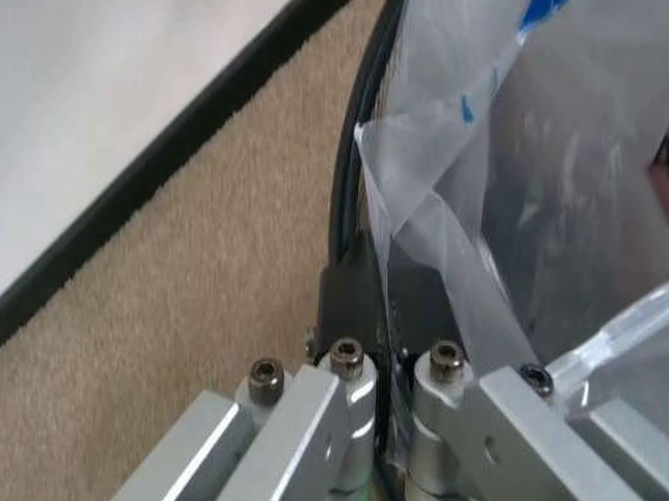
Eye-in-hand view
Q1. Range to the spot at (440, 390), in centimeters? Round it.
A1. 9 cm

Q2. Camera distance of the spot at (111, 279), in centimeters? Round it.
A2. 50 cm

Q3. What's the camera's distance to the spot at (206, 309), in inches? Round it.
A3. 18 in

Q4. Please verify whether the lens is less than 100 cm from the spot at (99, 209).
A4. yes

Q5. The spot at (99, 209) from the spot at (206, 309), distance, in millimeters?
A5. 160 mm

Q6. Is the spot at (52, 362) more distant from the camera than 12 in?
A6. yes

